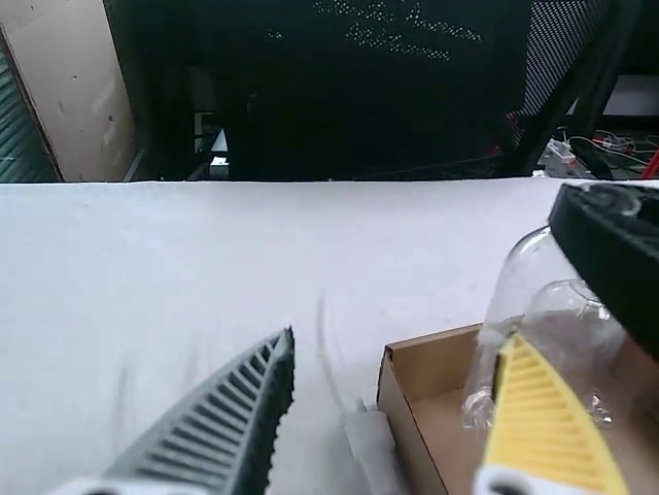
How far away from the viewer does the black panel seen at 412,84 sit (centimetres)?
53.1
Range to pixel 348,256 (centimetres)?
36.0
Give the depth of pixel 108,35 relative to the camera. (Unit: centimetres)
100.9
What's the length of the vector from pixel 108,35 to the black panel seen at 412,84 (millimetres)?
796
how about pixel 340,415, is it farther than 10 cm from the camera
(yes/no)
yes
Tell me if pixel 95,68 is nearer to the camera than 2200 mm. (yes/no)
yes
